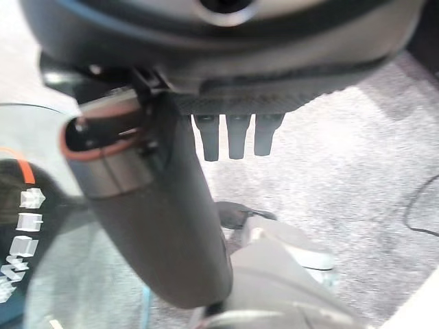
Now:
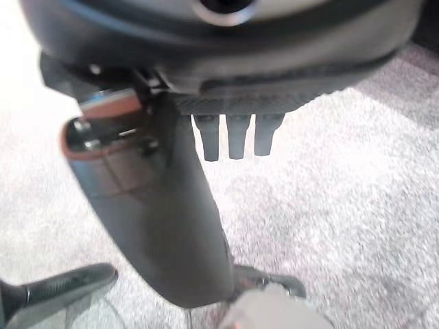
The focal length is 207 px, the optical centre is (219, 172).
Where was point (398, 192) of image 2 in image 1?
[358, 164]
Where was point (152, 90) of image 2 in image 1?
on the gripper
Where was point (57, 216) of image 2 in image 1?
hidden
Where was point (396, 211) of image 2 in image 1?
[352, 177]
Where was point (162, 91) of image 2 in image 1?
on the gripper
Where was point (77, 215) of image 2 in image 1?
hidden
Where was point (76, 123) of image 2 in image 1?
on the gripper
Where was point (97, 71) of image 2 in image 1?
on the gripper
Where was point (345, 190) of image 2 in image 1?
[321, 158]
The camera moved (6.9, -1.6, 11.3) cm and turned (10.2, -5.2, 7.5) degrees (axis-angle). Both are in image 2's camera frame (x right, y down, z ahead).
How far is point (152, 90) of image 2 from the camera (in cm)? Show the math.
In image 1: it moves with the camera, so can't triangulate
Estimated depth ≈ 5.9 cm
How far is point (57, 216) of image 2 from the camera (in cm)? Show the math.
In image 1: hidden, so can't triangulate
Estimated depth ≈ 58.5 cm
